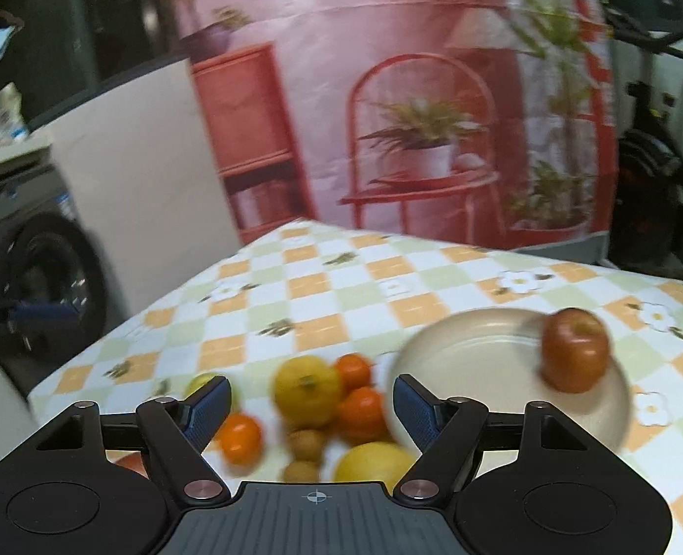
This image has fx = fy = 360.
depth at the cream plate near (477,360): 0.302 m
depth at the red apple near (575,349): 0.229 m
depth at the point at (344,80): 0.816 m
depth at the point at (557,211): 1.049 m
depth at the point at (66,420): 0.064 m
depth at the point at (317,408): 0.246 m
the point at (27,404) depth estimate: 0.731 m
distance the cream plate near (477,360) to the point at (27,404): 1.152 m
